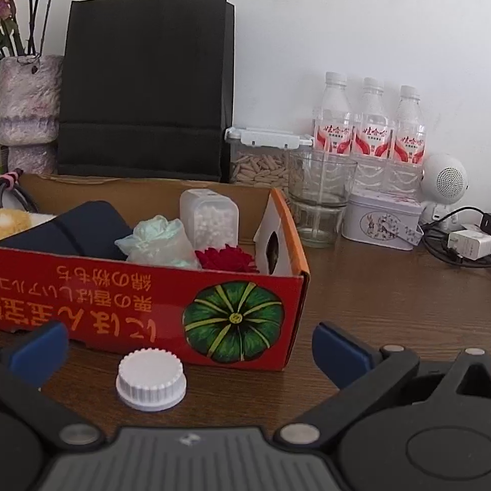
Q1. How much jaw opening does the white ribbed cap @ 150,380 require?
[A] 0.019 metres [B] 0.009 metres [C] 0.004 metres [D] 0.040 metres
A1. [D] 0.040 metres

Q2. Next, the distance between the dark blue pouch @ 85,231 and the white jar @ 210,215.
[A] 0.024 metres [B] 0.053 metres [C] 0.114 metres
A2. [C] 0.114 metres

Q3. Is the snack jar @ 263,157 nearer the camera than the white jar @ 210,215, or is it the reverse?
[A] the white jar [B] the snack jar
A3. [A] the white jar

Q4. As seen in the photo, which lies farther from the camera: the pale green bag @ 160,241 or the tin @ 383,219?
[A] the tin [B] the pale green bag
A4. [A] the tin

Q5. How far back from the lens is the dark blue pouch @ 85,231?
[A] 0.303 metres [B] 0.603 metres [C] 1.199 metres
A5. [A] 0.303 metres

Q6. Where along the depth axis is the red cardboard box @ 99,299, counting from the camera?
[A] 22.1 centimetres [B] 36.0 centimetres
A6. [A] 22.1 centimetres

